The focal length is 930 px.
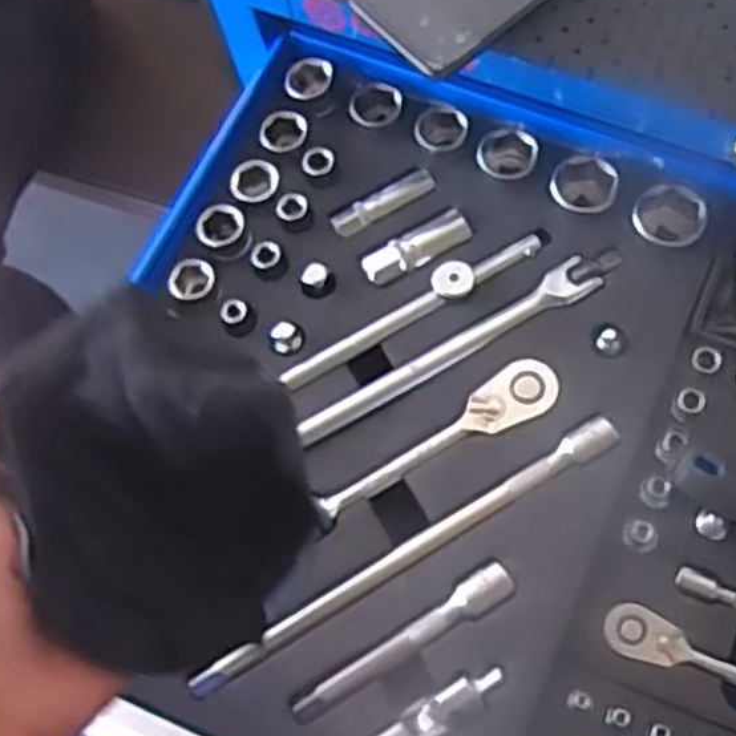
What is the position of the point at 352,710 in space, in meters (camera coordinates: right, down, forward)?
(-0.006, 0.167, 0.455)

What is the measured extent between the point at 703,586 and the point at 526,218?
0.751 ft

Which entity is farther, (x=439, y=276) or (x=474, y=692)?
(x=439, y=276)

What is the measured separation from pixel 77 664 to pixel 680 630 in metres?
0.278

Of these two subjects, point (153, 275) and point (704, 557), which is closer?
point (704, 557)

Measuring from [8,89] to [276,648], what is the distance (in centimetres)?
83.0

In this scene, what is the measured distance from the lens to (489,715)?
0.443 metres

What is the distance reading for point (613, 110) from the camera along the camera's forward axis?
54.4cm

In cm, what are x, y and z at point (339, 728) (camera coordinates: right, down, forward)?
(-1.3, 17.4, 45.2)

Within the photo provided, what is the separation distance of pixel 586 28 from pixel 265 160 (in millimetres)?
199

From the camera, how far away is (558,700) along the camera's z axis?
43.9 centimetres

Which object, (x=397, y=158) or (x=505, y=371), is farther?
(x=397, y=158)

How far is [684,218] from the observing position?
1.697 feet

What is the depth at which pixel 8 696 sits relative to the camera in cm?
32.3

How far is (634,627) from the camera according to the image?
44.6 centimetres

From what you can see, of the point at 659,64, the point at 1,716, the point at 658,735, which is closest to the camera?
the point at 1,716

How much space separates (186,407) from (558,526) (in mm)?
218

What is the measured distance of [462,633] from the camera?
1.502ft

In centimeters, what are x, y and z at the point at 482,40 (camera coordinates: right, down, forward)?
(6.1, -17.0, 48.6)

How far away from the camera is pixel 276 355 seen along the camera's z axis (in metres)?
0.531

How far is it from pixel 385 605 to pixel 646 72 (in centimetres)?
30.4

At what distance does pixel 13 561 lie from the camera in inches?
12.81

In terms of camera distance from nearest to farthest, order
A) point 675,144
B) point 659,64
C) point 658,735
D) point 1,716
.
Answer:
point 1,716 → point 658,735 → point 659,64 → point 675,144
